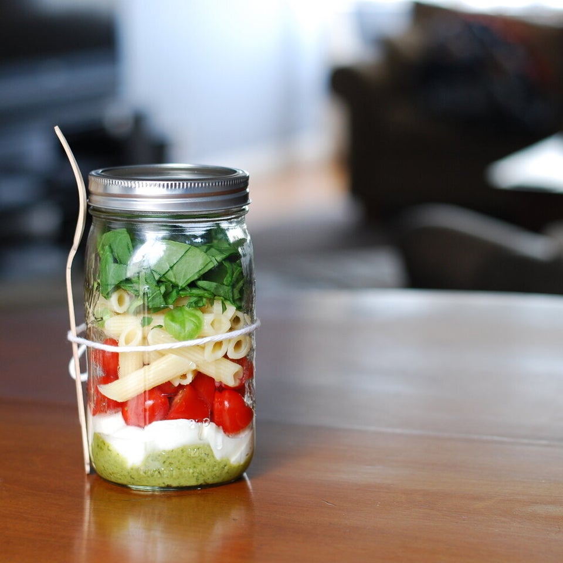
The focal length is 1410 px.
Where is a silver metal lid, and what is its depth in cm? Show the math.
Pixel: (169, 189)
Opposite edges: (88, 187), (247, 189)
Span in the image = sqrt((247 - 88)^2 + (189 - 187)^2) = 159 px
Real span: about 8.5 cm
Distance = focal length * real span / span in the image = 1410 * 8.5 / 159 = 75.4 cm
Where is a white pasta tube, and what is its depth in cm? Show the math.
Pixel: (148, 377)
Opposite edges: (102, 393), (192, 362)
Span in the image = sqrt((192 - 102)^2 + (393 - 362)^2) = 95 px
Real span: about 5.1 cm
Distance = focal length * real span / span in the image = 1410 * 5.1 / 95 = 75.7 cm
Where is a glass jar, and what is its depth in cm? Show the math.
Pixel: (169, 326)
Opposite edges: (167, 164), (172, 488)
Span in the image = sqrt((172 - 167)^2 + (488 - 164)^2) = 324 px
Real span: about 17.6 cm
Distance = focal length * real span / span in the image = 1410 * 17.6 / 324 = 76.6 cm
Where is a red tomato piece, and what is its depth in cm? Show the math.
Pixel: (145, 408)
Opposite edges: (123, 416), (168, 400)
Span in the image = sqrt((168 - 123)^2 + (416 - 400)^2) = 48 px
Real span: about 2.6 cm
Distance = focal length * real span / span in the image = 1410 * 2.6 / 48 = 76.4 cm
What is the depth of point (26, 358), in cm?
103.1
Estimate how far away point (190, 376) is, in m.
0.764
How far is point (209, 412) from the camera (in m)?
0.772
